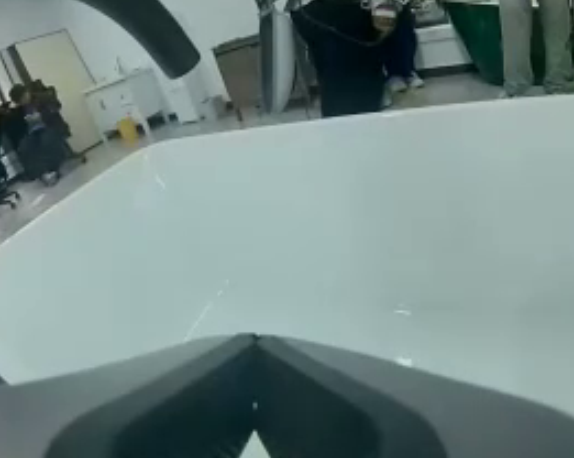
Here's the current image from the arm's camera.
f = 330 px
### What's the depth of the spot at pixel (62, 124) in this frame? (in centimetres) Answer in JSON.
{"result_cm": 321.9}

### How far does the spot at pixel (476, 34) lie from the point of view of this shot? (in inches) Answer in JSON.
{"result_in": 77.1}

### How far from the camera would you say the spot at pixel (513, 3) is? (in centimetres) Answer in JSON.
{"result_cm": 136.6}

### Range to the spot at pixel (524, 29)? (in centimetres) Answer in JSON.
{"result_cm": 143.7}

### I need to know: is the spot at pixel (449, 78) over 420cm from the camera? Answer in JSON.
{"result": false}

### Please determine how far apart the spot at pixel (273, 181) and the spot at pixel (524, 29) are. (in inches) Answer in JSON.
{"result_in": 70.2}

